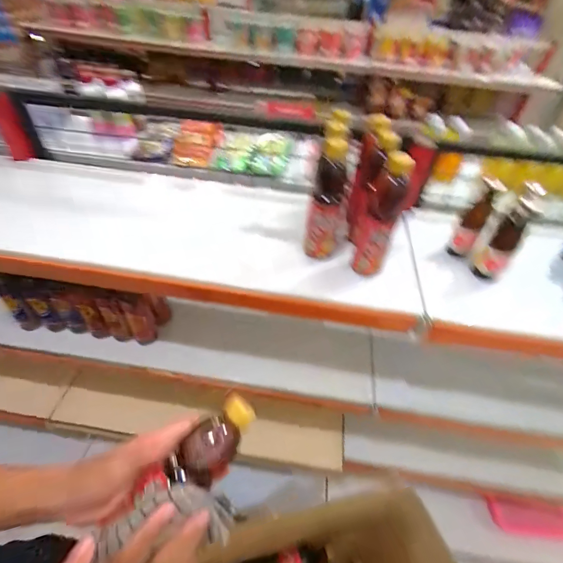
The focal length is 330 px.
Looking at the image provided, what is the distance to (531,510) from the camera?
1064mm

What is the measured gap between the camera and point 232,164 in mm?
766

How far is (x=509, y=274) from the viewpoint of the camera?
22.24 inches

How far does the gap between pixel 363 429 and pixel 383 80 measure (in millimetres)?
1610

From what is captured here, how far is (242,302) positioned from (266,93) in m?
1.93

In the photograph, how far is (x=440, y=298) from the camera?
52.6cm

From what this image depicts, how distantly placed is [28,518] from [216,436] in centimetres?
18.8

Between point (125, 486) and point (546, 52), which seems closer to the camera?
point (125, 486)

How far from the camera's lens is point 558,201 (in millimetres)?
669

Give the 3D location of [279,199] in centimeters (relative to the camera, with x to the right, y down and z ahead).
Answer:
(-0.4, -17.5, 70.1)

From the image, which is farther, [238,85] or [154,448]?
[238,85]

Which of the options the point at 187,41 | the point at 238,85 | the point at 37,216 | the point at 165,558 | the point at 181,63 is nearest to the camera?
the point at 165,558

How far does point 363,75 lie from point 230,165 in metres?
1.23

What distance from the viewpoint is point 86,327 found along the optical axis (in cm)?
75.1

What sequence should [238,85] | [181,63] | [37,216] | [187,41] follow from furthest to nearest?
[238,85] > [181,63] > [187,41] > [37,216]

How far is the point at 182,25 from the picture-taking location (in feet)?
4.96

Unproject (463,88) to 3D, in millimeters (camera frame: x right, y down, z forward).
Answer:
(914, -969, 1658)

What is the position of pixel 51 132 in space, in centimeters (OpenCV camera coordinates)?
(-52.1, -33.6, 74.4)

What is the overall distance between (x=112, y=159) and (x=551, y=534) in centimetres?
166.5

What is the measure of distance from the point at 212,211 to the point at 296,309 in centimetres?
35.7

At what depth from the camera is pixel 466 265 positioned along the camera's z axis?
1.920 feet

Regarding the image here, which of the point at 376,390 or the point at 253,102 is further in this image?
the point at 253,102

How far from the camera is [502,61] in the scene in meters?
1.60
